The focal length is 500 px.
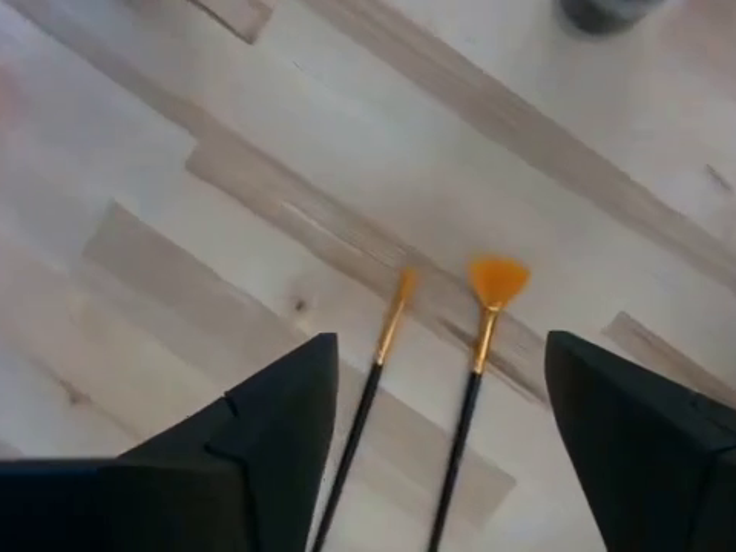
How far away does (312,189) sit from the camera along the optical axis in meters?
0.21

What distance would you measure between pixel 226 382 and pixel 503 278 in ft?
0.43

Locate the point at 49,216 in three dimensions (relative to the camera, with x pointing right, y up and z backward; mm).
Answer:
(-140, 26, -230)

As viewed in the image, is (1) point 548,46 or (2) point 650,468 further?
(1) point 548,46

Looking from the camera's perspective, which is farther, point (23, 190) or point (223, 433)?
point (23, 190)

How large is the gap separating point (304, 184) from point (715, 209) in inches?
6.45

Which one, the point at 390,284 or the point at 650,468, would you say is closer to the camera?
the point at 650,468

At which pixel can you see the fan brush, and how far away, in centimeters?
[483,335], 20.7 centimeters

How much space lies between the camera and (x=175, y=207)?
0.22m

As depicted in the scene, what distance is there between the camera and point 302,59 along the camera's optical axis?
0.20 meters

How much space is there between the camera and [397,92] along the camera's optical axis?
0.20 metres

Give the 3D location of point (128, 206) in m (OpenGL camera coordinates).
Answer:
(-0.103, 0.030, -0.223)

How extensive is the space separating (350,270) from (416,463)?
0.09 metres

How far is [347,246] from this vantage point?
0.21 meters

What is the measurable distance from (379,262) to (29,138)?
160 mm

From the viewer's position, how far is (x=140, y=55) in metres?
0.21

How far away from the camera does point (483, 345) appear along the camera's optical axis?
0.21 meters

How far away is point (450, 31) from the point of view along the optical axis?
188 mm
